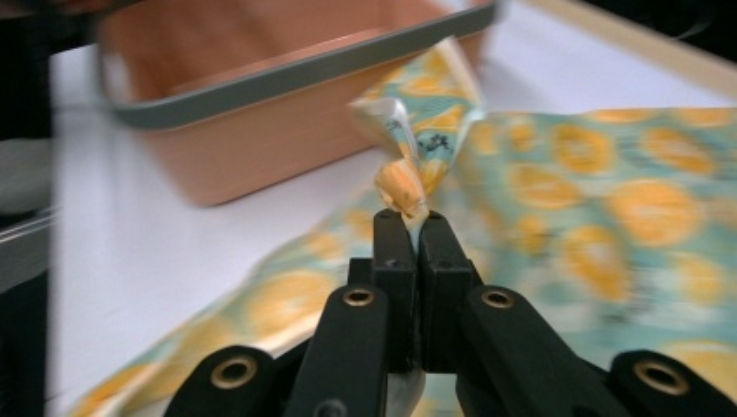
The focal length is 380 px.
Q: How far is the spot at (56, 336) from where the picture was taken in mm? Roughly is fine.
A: 210
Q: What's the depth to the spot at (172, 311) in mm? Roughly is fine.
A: 215
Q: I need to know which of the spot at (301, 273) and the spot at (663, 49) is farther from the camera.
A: spot at (663, 49)
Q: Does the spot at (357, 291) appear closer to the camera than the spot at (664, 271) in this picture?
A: Yes.
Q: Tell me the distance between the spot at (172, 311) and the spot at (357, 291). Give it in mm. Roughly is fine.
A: 186
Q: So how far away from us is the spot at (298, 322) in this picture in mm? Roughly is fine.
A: 190
